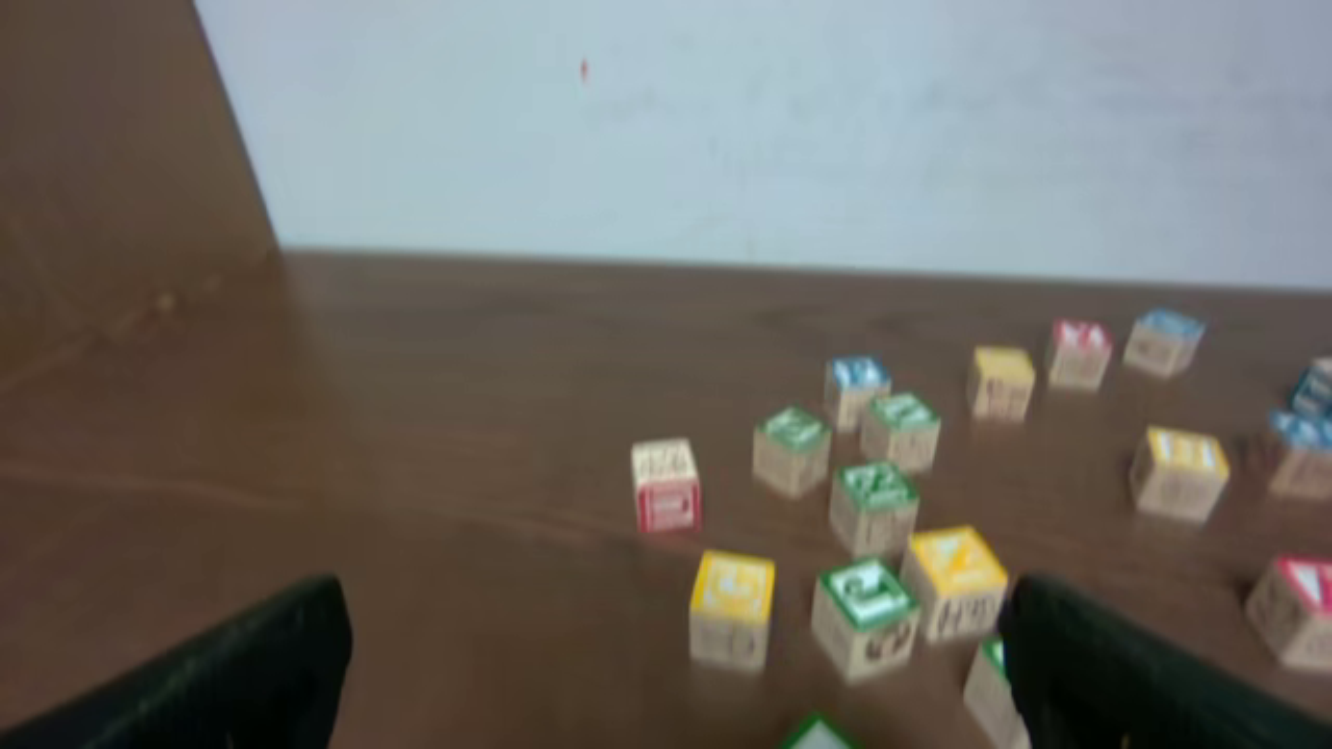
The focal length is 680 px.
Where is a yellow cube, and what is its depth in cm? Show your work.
Position in the image: (1002, 383)
Edges: (998, 419), (1005, 348)
Size in the image = √((1005 - 998)² + (419 - 348)²) = 71 px
True size ≈ 4.3 cm
Distance = focal length · true size / size in the image = 680 · 4.3 / 71 = 41.2 cm
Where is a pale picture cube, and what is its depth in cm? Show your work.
Position in the image: (866, 610)
Edges: (848, 567), (883, 670)
Size in the image = √((883 - 848)² + (670 - 567)²) = 109 px
True size ≈ 4.0 cm
Distance = focal length · true size / size in the image = 680 · 4.0 / 109 = 25.0 cm
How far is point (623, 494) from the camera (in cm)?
35.9
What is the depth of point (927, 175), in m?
0.55
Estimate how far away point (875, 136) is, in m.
0.54
